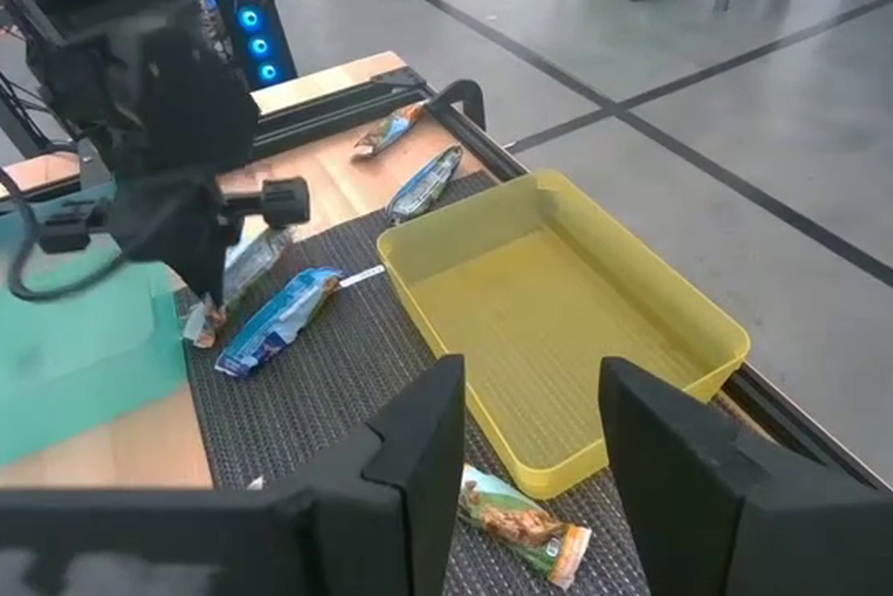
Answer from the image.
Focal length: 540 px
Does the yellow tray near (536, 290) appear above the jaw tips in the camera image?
Yes.

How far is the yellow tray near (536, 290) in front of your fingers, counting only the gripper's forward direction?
36.6 cm forward.

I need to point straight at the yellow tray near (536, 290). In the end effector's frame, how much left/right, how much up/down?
Move 3.9 cm to the right and 11.4 cm down.

